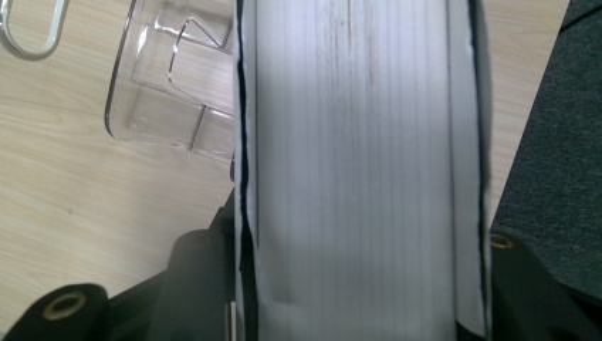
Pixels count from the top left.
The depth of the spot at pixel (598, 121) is 93.8 centimetres.
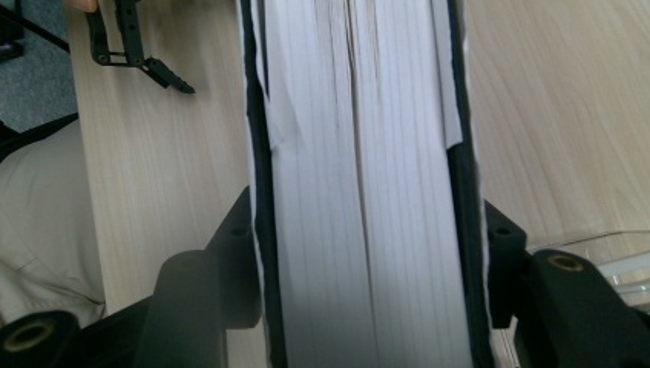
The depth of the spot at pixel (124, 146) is 28.8 centimetres.
